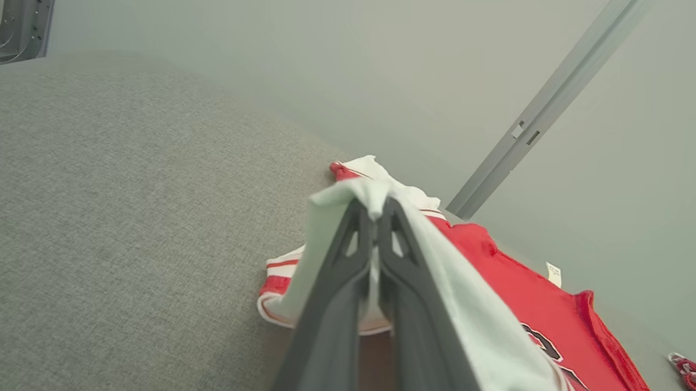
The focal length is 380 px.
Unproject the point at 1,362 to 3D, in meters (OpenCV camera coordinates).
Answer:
(-0.155, 0.075, 0.165)

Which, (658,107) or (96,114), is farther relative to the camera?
(658,107)

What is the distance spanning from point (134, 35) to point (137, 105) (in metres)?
0.548

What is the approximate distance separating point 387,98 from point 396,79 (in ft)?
0.136

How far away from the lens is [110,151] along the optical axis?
29.1cm

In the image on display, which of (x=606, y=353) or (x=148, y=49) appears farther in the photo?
(x=148, y=49)

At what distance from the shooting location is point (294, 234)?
31.4cm

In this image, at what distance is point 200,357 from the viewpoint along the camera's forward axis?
0.682 ft

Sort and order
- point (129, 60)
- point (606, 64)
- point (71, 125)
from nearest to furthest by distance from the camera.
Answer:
point (71, 125) → point (129, 60) → point (606, 64)

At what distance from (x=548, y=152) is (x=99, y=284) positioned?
0.832 metres

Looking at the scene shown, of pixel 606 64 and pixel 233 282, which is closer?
pixel 233 282

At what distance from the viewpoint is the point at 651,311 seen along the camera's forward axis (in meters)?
0.945

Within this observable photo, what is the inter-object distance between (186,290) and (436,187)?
699mm

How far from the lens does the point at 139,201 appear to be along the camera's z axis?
267 millimetres

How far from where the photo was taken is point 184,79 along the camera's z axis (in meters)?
0.463

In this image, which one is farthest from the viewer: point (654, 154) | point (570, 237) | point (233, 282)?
point (570, 237)

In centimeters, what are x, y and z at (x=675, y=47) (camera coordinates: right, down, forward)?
(62.8, -28.4, 66.2)

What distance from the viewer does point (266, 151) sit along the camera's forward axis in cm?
40.1

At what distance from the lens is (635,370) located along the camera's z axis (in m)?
0.388

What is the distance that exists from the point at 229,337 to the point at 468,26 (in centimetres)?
69.1

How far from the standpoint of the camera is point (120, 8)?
0.757 m

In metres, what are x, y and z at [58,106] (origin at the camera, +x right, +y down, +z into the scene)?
(-0.239, -0.074, 0.308)

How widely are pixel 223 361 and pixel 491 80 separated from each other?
714mm
